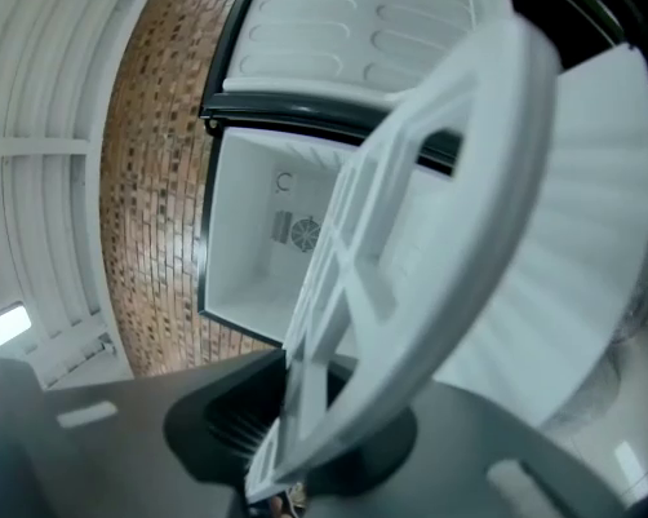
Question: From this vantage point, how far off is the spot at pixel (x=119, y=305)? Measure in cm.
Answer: around 94.7 centimeters

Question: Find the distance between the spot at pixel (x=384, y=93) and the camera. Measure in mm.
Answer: around 189 millimeters

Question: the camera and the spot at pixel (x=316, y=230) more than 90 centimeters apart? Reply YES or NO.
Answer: NO

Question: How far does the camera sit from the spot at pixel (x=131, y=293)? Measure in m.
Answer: around 0.885 meters

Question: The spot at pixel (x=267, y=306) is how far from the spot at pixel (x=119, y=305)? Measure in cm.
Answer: around 146.3 centimeters

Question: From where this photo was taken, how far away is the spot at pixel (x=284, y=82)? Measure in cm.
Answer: around 19.4 centimeters

